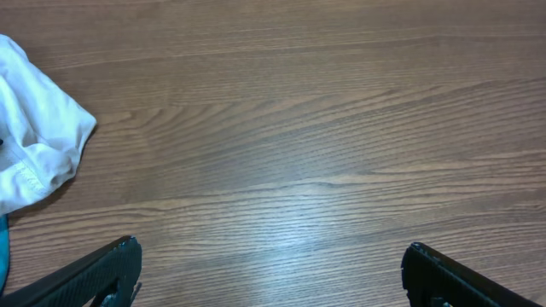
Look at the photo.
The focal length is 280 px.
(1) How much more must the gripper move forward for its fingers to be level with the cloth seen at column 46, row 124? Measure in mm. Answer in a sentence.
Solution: The along-axis distance from the fingertips to the cloth seen at column 46, row 124 works out to 208 mm.
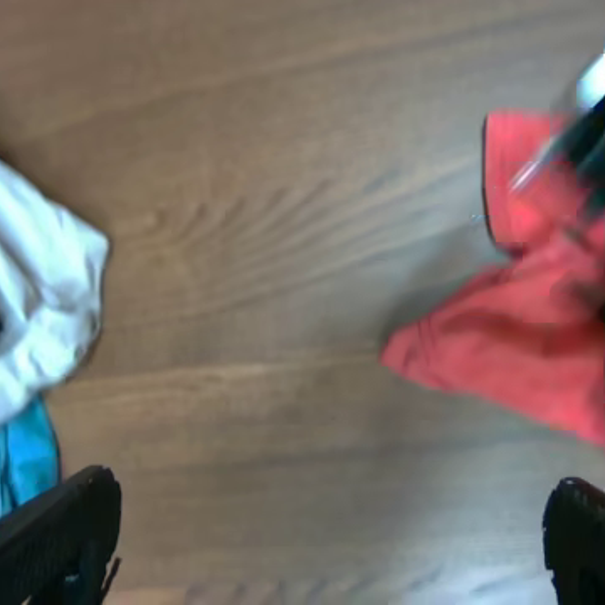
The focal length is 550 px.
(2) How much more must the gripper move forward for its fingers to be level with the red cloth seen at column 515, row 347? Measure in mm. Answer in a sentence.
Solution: The along-axis distance from the fingertips to the red cloth seen at column 515, row 347 works out to 234 mm.
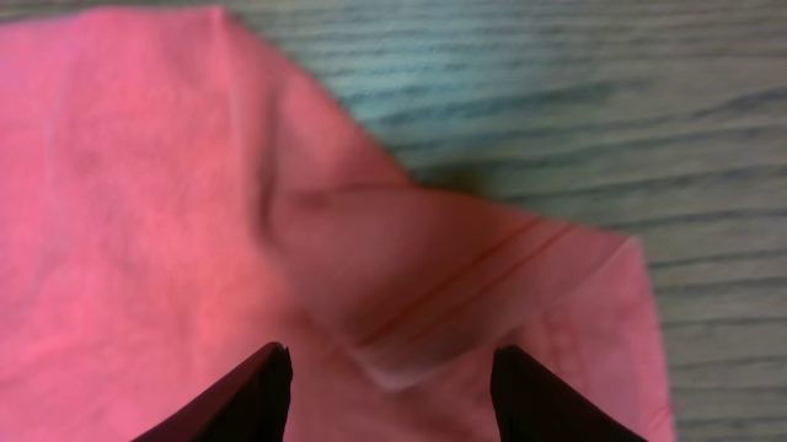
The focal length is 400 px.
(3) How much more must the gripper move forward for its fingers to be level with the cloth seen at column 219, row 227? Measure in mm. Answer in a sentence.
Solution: The along-axis distance from the fingertips to the cloth seen at column 219, row 227 works out to 32 mm.
